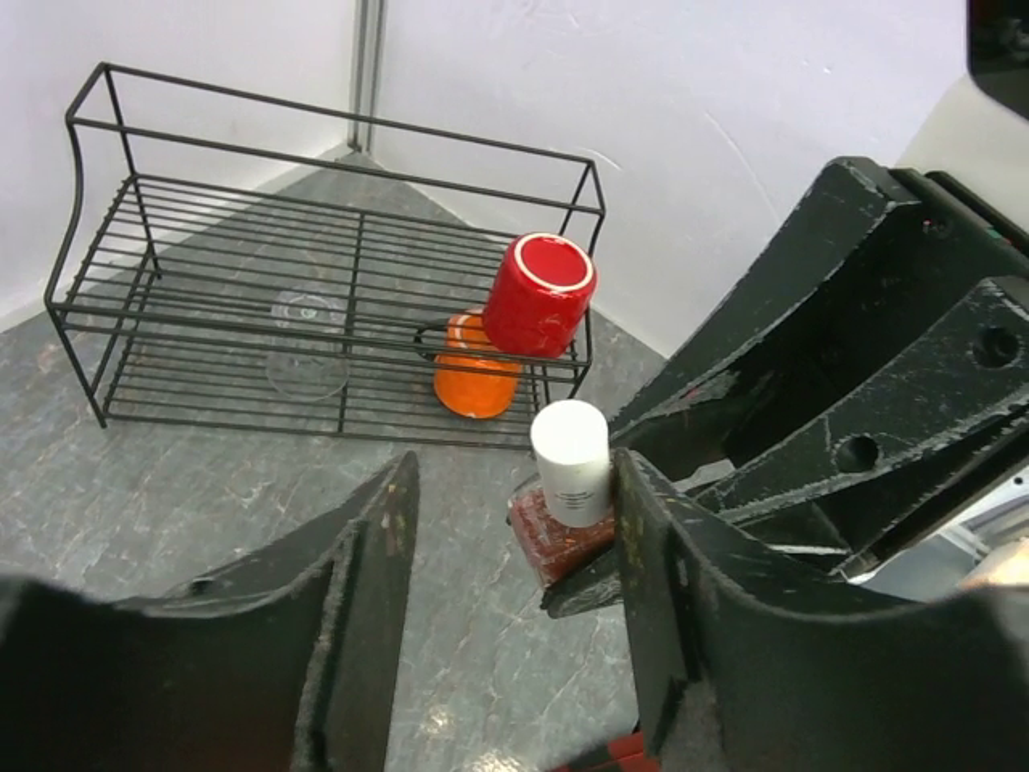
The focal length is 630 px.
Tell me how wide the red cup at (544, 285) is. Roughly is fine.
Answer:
I'd say 8 cm.
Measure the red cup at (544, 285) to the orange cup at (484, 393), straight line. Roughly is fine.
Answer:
Straight line: 17 cm.
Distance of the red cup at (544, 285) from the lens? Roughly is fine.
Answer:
Roughly 52 cm.
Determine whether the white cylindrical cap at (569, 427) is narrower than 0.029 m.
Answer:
yes
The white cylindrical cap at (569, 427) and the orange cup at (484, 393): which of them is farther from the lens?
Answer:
The orange cup lies farther out.
